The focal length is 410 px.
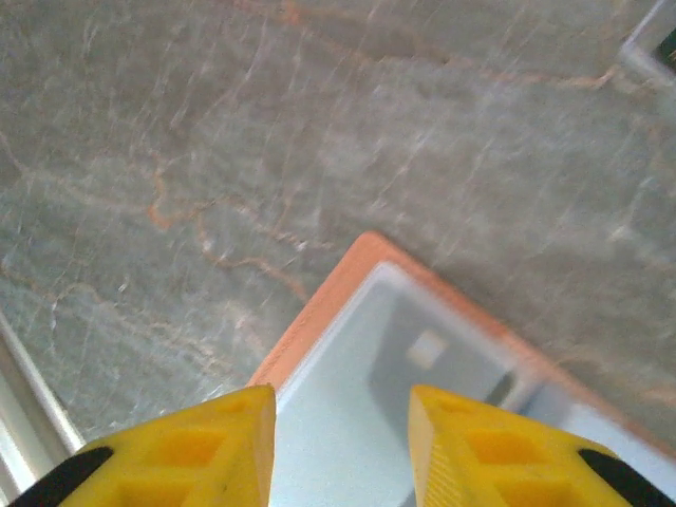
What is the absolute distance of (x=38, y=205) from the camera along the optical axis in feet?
0.623

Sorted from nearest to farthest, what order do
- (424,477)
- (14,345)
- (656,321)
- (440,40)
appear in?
(424,477)
(656,321)
(440,40)
(14,345)

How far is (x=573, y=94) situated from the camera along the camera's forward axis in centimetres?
14.0

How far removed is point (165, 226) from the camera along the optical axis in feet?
0.566

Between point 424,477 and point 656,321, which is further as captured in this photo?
point 656,321

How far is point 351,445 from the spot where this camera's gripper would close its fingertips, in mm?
56

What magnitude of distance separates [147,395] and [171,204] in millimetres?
79

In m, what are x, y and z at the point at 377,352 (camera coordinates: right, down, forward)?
(0.012, 0.035, 0.142)

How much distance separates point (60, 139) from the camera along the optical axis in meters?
0.191

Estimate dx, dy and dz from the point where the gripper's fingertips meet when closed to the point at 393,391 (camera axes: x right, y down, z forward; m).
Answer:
(0.017, 0.012, 0.045)

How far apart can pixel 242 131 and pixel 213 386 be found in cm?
10.2

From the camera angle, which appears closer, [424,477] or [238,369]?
[424,477]

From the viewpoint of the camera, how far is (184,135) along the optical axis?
6.91 inches

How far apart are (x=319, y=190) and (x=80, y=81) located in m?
0.132

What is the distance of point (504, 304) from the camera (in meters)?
0.138

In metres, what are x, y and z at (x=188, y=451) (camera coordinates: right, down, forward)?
(-0.027, 0.036, 0.073)

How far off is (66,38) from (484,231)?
0.701 feet

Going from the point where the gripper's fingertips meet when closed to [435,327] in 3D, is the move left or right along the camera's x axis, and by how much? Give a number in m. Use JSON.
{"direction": "right", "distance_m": 0.031}

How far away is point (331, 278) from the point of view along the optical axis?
0.499 ft

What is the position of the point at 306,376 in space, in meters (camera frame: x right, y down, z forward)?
(-0.013, 0.045, 0.147)

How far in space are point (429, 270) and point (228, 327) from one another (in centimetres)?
8.0

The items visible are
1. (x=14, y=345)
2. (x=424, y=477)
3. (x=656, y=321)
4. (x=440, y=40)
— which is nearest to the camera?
(x=424, y=477)

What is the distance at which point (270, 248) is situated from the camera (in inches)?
6.30

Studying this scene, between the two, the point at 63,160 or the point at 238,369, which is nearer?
the point at 238,369

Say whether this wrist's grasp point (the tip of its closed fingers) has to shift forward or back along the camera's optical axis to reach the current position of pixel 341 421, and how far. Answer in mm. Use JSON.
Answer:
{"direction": "forward", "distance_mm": 48}

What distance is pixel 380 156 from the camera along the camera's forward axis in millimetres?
154
